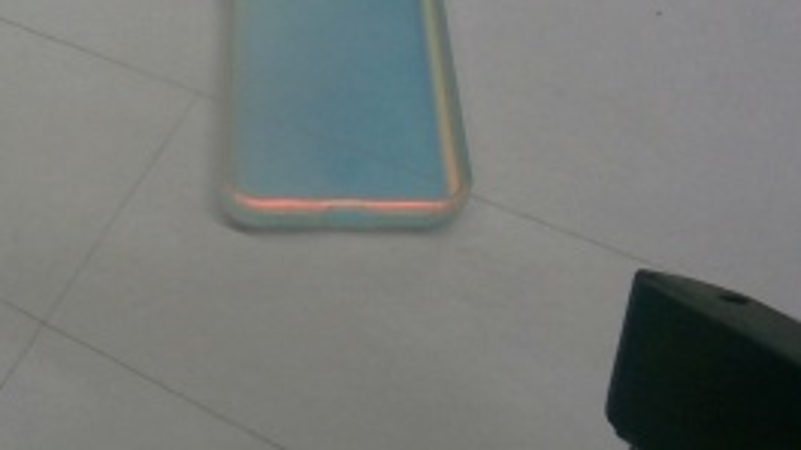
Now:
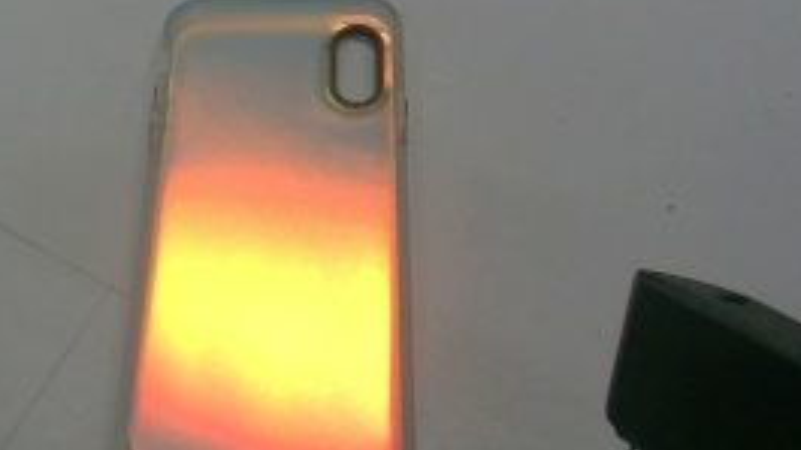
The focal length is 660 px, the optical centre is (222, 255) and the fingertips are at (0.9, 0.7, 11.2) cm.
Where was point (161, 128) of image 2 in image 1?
out of view
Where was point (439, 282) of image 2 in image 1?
[476, 71]
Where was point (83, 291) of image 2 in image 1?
[176, 98]
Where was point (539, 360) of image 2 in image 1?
[564, 122]
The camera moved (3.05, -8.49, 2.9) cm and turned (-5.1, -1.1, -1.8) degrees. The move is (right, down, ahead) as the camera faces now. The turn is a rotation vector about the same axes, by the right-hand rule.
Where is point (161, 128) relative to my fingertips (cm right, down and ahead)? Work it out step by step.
In image 1: out of view, so can't triangulate
Depth by eye ≈ 20.5 cm
Right of the camera = (x - centre x) · depth / focal length = (161 - 222) · 20.5 / 660 = -1.9 cm
Down from the camera = (y - centre y) · depth / focal length = (128 - 255) · 20.5 / 660 = -3.9 cm
Offset = (right, down, depth) - fingertips = (-1.9, -3.9, 20.5) - (0.9, 0.7, 11.2) = (-2.8, -4.6, 9.3) cm
If I closed now, would that point be between the fingertips? no
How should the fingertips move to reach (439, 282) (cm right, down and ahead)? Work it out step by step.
In image 1: (476, 71)
Lens distortion: small
With the camera's turn undone = (476, 71) rotated by (5.1, 1.1, 1.8) degrees = (505, 13)
Disparity in y = 13 - 282 = -269 px
Pixels from centre = 13 - 255 = -242 px
Depth = (focal length · move down - pixels from centre · move ahead) / disparity = (660 · (-8.49) - (-242) · 2.9) / (-269) = (-5603.4 - (-701.8)) / (-269) = -4901.6 / (-269) = 18.2 cm
Right of the camera = (x - centre x) · depth / focal length = (439 - 222) · 18.2 / 660 = 6.0 cm
Down from the camera = (y - centre y) · depth / focal length = (282 - 255) · 18.2 / 660 = 0.7 cm
Offset = (right, down, depth) - fingertips = (6.0, 0.7, 18.2) - (0.9, 0.7, 11.2) = (5.1, 0.0, 7.0) cm
If I closed now, would that point be between the fingertips? no
